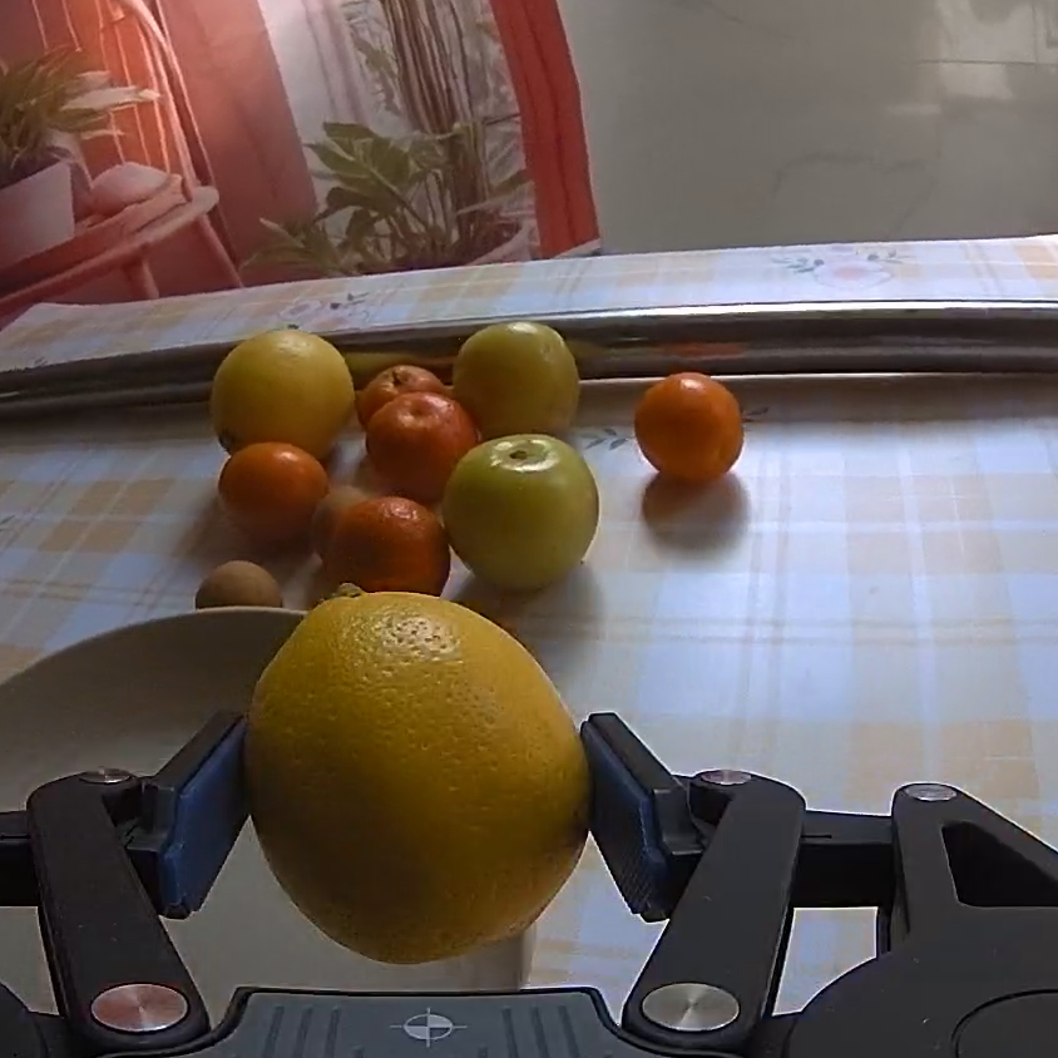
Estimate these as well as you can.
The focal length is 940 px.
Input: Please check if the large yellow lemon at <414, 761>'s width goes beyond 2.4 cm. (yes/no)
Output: Yes.
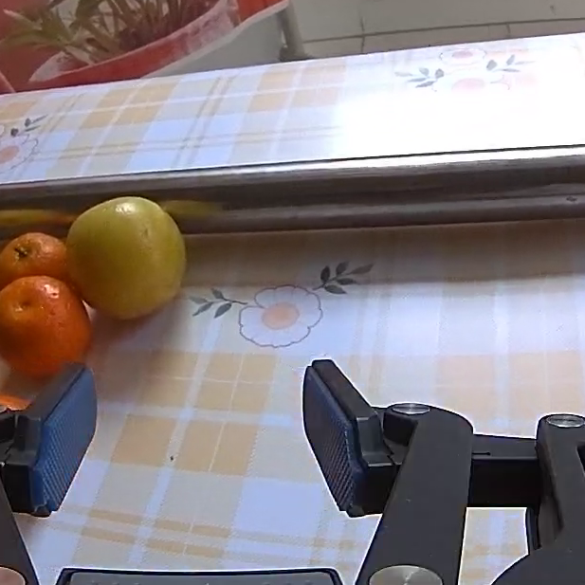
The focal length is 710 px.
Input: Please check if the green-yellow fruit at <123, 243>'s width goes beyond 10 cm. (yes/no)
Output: No.
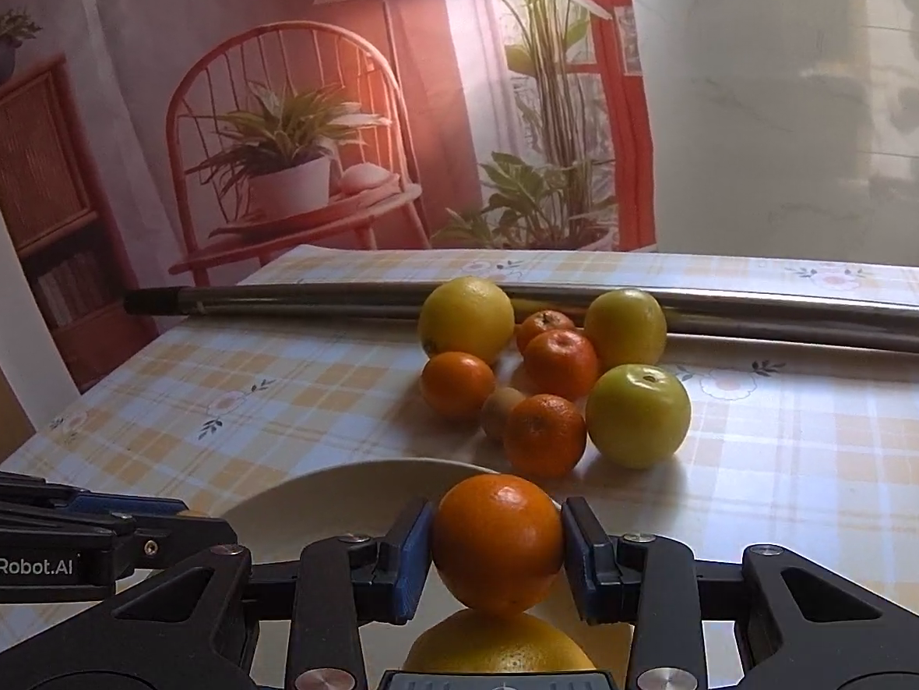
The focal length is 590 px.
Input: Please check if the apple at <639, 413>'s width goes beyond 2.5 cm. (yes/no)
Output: Yes.
